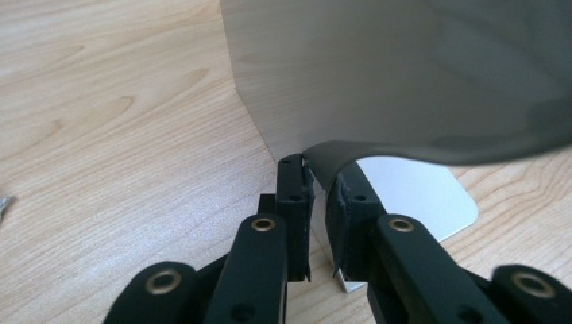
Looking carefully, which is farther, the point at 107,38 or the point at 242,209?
the point at 107,38

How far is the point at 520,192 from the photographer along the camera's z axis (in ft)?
0.52

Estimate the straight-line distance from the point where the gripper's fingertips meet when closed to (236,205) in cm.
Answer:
5.5

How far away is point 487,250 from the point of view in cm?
14.2

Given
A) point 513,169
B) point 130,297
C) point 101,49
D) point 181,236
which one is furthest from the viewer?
point 101,49

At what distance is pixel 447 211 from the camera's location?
0.497 feet

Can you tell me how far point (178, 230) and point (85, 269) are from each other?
0.143 ft

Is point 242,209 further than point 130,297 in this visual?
Yes

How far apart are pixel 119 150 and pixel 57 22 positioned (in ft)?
0.44

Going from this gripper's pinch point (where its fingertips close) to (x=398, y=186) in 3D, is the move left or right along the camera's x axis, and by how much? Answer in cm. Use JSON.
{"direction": "right", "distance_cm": 5.1}

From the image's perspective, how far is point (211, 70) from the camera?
197 millimetres

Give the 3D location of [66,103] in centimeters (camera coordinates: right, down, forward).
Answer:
(-13.5, -3.6, 17.9)

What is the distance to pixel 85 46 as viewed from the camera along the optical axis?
0.670 ft

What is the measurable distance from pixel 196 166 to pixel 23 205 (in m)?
0.09

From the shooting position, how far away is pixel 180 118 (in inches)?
6.97

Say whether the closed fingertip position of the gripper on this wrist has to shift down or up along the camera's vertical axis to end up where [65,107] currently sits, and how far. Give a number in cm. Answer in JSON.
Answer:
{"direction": "up", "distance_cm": 4.0}

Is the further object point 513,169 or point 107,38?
point 107,38

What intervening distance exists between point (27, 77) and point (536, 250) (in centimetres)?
31.1

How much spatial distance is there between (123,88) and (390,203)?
0.579 feet

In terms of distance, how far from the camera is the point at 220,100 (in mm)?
184

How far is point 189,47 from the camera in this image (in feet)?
0.68

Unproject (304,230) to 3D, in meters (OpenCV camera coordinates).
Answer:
(0.005, 0.019, 0.081)

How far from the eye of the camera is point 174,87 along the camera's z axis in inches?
7.43

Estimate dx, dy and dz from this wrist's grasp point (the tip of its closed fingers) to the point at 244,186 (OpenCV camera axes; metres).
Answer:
(-0.032, 0.007, 0.043)

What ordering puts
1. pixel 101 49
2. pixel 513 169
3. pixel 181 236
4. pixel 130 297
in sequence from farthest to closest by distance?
pixel 101 49 > pixel 513 169 > pixel 181 236 > pixel 130 297

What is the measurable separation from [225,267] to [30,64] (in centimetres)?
22.6

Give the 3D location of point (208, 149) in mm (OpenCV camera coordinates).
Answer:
(-44, -7, 167)
